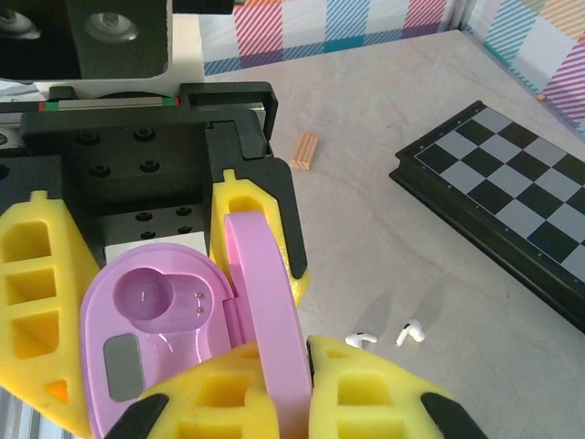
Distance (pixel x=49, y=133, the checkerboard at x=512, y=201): 460 millimeters
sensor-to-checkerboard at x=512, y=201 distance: 420 millimeters
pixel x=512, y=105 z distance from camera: 582 millimeters
